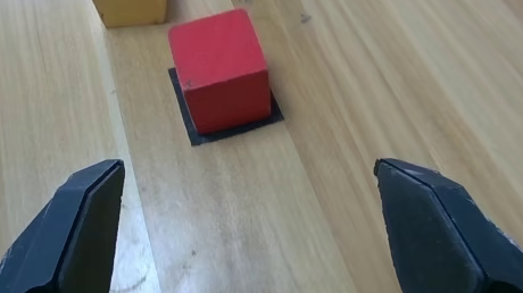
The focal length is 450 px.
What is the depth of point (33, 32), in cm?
28.7
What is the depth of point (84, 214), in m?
0.091
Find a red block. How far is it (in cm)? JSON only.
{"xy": [221, 63], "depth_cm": 20.8}
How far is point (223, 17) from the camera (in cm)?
22.0
